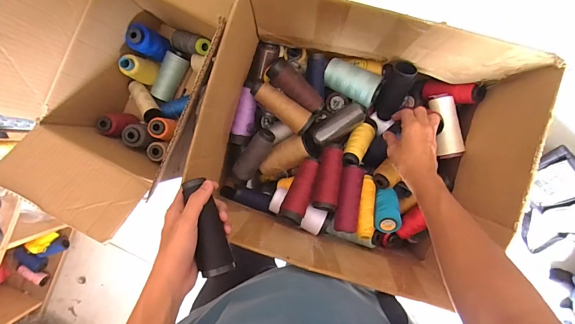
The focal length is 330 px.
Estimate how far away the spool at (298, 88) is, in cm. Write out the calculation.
Endpoints: (270, 64), (319, 110)
Actual span ≈ 12.0 cm
Span in the image = √((319 − 270)² + (110 − 64)²) = 67 px
Depth = focal length × actual span / span in the image = 330 × 12.0 / 67 = 59.1 cm
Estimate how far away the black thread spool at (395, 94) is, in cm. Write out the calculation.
Endpoints: (404, 60), (386, 121)
Actual span ≈ 11.7 cm
Span in the image = √((404 − 386)² + (121 − 60)²) = 64 px
Depth = focal length × actual span / span in the image = 330 × 11.7 / 64 = 60.3 cm
